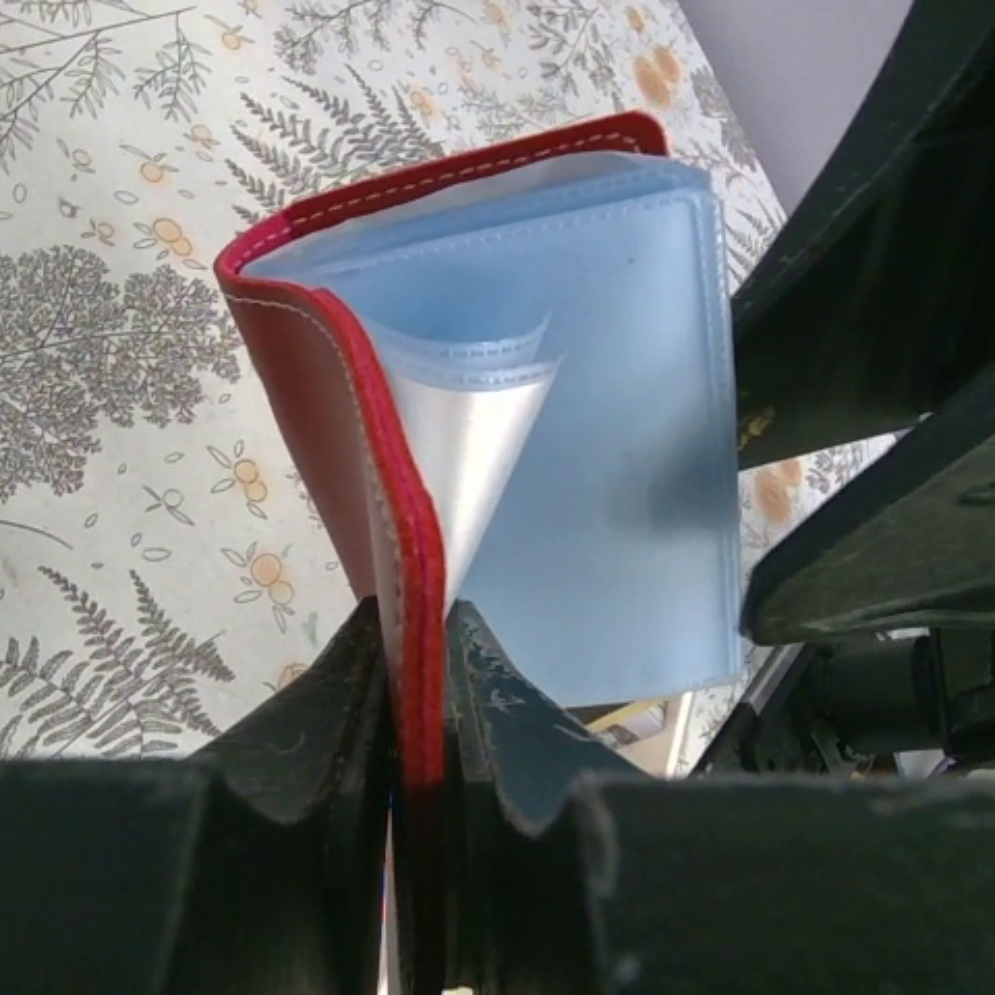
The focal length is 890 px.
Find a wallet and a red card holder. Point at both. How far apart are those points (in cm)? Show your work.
Wallet: at (479, 299), depth ≈ 12.0 cm
Red card holder: at (314, 357), depth ≈ 11.6 cm
Offset across the image ≈ 2.3 cm
Depth offset = 12.0 - 11.6 = 0.4 cm
Distance = sqrt(offset across the image^2 + depth offset^2) = sqrt(2.3^2 + 0.4^2) = 2.3 cm
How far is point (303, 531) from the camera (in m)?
0.335
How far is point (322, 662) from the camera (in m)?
0.110
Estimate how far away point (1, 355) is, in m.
0.280
